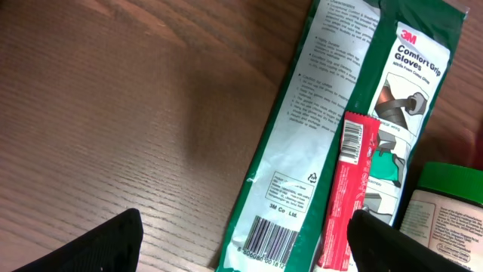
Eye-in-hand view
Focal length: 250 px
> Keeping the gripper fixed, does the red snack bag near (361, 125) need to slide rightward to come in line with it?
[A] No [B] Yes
A
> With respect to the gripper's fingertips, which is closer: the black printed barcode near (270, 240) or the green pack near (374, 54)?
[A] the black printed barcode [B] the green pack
A
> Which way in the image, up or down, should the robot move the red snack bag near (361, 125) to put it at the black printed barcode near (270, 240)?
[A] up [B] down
B
